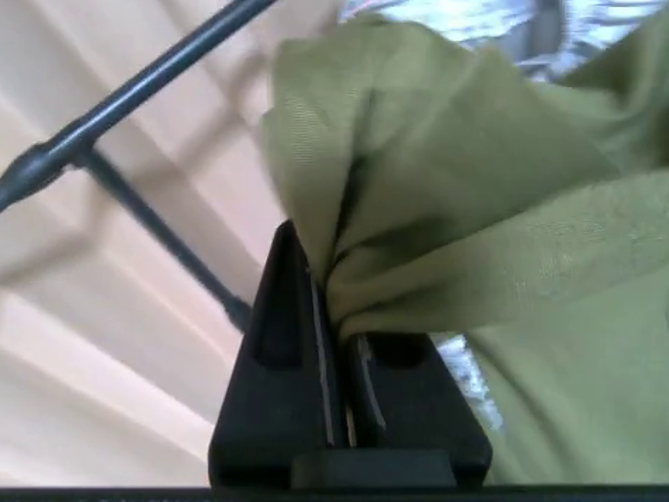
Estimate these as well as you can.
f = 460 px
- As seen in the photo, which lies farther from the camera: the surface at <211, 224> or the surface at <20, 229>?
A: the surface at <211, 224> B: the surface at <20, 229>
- A
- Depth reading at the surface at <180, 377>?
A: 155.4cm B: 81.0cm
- B
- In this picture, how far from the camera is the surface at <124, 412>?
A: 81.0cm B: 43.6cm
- A
